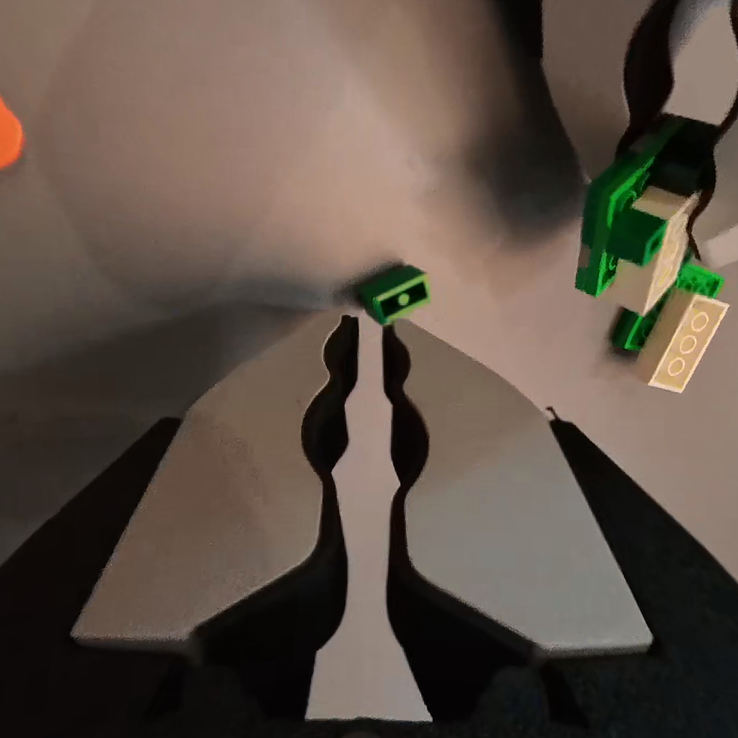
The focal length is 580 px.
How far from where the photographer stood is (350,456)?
174 millimetres

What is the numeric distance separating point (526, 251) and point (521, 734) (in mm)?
141

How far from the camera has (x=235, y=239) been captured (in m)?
0.14

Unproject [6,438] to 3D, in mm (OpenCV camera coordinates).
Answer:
(-83, 16, 132)

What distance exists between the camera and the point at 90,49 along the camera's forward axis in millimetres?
110

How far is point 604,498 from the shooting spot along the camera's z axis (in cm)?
8.1

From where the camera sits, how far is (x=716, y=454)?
254mm

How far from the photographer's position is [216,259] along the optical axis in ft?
0.45

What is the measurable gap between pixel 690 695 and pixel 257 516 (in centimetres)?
5.3

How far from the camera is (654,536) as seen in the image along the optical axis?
0.248 ft

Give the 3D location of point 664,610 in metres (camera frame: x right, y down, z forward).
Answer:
(0.034, 0.028, 0.067)

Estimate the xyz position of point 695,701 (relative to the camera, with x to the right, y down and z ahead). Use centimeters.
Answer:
(3.3, 3.3, 5.8)

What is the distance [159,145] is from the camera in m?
0.12

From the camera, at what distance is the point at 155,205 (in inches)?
4.95
